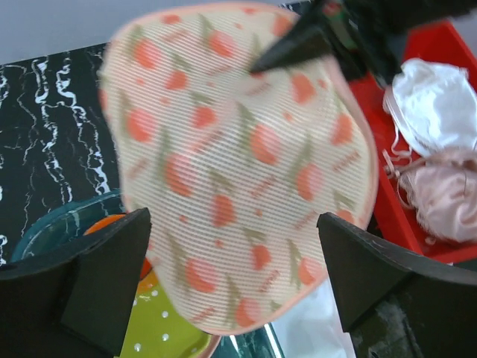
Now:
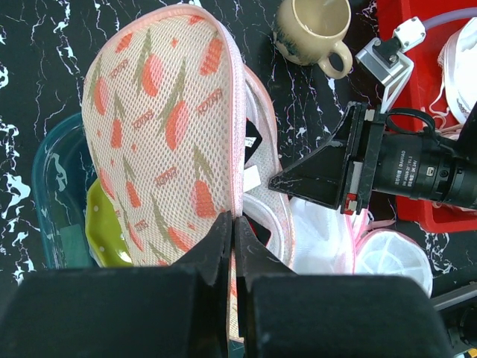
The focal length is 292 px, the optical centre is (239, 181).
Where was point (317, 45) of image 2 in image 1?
hidden
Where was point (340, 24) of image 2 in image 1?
hidden
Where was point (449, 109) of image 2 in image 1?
[411, 147]
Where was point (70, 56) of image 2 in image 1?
[56, 167]
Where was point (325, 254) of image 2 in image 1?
[320, 315]
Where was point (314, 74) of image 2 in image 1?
hidden
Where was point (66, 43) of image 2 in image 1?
[53, 158]
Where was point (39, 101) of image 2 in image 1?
[28, 209]
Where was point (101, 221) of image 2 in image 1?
hidden
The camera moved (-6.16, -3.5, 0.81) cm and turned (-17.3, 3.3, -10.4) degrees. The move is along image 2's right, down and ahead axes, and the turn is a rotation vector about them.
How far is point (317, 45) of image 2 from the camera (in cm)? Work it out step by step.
Match in image 1: hidden, so can't triangulate
Depth by eye ≈ 38.8 cm
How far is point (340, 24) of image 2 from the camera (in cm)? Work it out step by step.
Match in image 1: hidden, so can't triangulate
Depth by eye ≈ 40.2 cm
